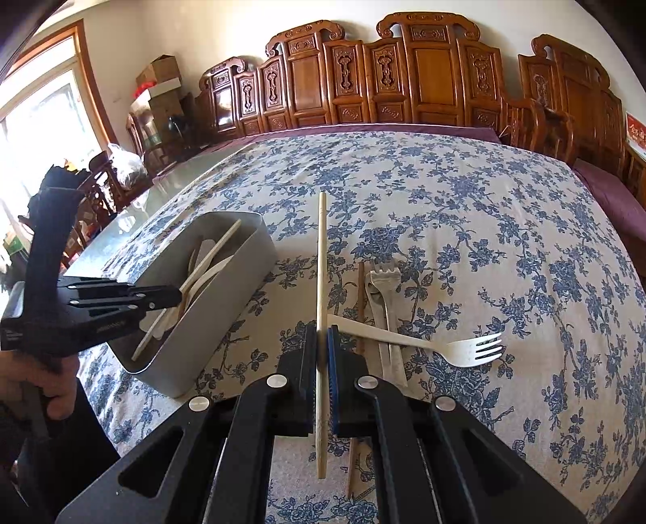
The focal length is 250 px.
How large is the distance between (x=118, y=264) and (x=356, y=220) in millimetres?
474

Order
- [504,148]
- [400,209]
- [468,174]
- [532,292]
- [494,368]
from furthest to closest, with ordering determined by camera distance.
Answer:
[504,148] > [468,174] > [400,209] > [532,292] > [494,368]

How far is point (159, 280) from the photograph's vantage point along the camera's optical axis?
0.843ft

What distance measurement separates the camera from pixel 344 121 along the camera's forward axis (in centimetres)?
117.1

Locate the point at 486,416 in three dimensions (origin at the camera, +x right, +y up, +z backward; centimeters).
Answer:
(11.5, -10.2, -12.4)

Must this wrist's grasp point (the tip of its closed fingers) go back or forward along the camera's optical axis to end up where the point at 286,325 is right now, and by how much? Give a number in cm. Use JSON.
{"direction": "forward", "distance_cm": 8.9}

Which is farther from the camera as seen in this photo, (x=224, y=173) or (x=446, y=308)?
(x=224, y=173)

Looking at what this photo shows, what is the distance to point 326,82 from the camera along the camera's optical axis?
1.072 meters

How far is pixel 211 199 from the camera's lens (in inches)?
18.51

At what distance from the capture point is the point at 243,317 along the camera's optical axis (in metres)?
0.234

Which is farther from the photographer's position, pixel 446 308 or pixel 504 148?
pixel 504 148

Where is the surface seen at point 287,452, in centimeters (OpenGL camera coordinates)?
(-2.4, -12.6, -13.9)

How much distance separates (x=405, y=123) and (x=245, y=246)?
1.196 metres

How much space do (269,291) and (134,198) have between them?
71.39 inches

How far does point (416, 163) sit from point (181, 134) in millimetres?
1836

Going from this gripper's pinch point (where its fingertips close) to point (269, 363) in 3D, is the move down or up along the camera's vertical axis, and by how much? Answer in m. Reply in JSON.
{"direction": "down", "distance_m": 0.040}

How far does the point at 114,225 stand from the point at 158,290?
0.696 meters

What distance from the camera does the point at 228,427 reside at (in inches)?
2.63

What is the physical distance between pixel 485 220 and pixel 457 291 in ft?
0.433

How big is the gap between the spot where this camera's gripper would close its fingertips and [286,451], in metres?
0.093

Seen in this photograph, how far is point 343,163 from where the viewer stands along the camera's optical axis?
1.471 ft

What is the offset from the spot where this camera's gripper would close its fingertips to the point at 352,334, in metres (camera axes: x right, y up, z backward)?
(0.024, -0.014, -0.067)

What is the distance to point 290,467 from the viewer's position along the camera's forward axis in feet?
0.428

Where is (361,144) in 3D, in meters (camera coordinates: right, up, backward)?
(0.093, 0.294, -0.516)

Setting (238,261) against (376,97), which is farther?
(376,97)

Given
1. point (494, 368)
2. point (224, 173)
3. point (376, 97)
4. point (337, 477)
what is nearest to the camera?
point (337, 477)

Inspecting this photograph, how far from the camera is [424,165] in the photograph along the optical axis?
392 mm
